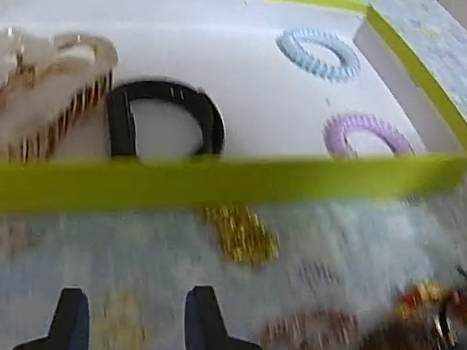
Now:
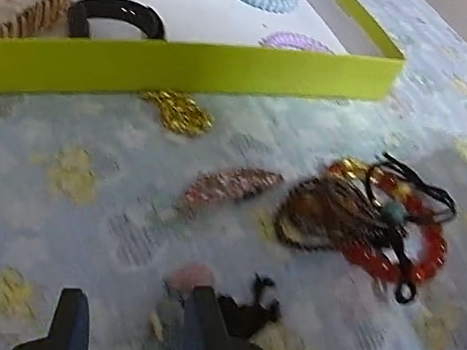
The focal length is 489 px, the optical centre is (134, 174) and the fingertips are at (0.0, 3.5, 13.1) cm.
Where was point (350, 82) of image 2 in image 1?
[425, 181]
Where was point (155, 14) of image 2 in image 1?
[209, 102]
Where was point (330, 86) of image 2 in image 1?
[403, 186]
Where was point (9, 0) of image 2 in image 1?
[37, 95]
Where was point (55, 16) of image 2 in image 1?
[92, 104]
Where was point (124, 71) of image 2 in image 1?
[176, 192]
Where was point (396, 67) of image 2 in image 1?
out of view
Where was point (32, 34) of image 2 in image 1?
[65, 140]
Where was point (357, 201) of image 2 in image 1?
[432, 343]
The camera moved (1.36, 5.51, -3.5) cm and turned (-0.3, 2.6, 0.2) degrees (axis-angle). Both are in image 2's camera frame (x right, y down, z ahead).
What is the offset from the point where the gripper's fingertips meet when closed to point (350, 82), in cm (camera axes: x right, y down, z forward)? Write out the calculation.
Same point in image 1: (425, 181)
Lens distortion: too large to triangulate
Estimated depth ≈ 26.3 cm
Right of the camera ≈ 12.7 cm
Down from the camera ≈ -5.4 cm
Offset = (right, down, depth) - fingertips = (12.7, -5.4, 26.3) - (0.0, 3.5, 13.1) = (12.7, -8.9, 13.2) cm
If I closed now, would that point be between the fingertips? no
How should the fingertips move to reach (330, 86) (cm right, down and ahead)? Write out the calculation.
Same point in image 1: (403, 186)
Lens distortion: too large to triangulate
Estimated depth ≈ 26.3 cm
Right of the camera ≈ 11.3 cm
Down from the camera ≈ -5.1 cm
Offset = (right, down, depth) - fingertips = (11.3, -5.1, 26.3) - (0.0, 3.5, 13.1) = (11.3, -8.6, 13.2) cm
If I closed now, would that point be between the fingertips? no
